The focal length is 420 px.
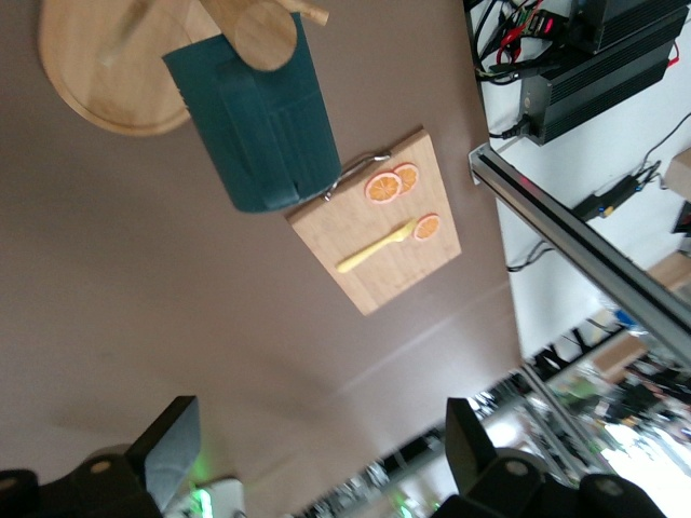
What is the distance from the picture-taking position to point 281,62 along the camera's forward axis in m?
0.167

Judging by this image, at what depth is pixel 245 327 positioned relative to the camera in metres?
0.742

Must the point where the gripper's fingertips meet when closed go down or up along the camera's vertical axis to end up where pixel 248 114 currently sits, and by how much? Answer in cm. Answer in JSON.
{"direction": "up", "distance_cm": 12.6}

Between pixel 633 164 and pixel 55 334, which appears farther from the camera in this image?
pixel 633 164

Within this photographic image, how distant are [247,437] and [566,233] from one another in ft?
2.871

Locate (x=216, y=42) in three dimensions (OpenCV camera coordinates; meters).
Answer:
(-0.054, -0.090, 0.170)

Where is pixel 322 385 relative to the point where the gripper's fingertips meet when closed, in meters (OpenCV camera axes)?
(-0.056, 0.240, 0.869)

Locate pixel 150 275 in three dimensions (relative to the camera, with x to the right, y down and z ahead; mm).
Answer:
(-273, 17, 573)

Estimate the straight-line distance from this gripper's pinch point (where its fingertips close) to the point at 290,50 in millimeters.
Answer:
148

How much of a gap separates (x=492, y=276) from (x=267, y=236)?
639mm

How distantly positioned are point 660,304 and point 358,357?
2.151 ft

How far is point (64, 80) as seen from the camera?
0.373 meters

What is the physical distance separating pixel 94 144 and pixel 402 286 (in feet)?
1.950

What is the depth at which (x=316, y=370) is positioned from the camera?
96.8cm

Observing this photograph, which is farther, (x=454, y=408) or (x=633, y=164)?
(x=633, y=164)

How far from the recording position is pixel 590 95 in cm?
64.3

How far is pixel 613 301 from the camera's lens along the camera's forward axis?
52.6 cm

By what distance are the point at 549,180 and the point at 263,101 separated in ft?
2.708

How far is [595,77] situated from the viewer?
62.0cm

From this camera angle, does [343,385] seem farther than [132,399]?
Yes

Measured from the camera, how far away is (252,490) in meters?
1.324

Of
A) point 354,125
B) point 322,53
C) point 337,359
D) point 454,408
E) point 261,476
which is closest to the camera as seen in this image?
point 454,408

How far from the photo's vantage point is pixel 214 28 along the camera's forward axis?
396 mm

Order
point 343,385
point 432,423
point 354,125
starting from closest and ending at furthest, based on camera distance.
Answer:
point 354,125 → point 343,385 → point 432,423

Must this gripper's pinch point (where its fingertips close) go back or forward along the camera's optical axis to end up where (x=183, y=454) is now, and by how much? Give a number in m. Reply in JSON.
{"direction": "back", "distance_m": 0.028}

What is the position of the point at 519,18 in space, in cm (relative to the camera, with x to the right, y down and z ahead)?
(22.7, -32.5, 55.0)

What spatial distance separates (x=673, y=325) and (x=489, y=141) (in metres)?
0.376
